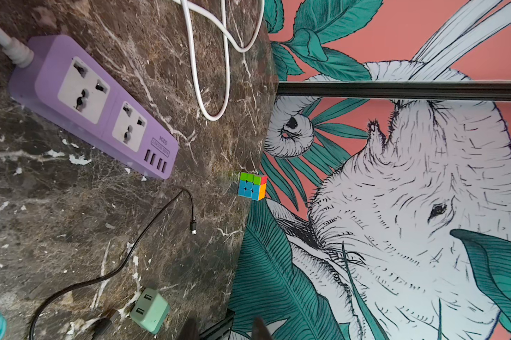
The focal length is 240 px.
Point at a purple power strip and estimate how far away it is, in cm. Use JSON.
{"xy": [35, 83], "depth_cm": 15.1}
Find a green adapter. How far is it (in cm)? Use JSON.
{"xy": [152, 308], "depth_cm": 31.6}
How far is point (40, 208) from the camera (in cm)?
19.5
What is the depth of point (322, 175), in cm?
74.8
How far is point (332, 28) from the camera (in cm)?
60.4
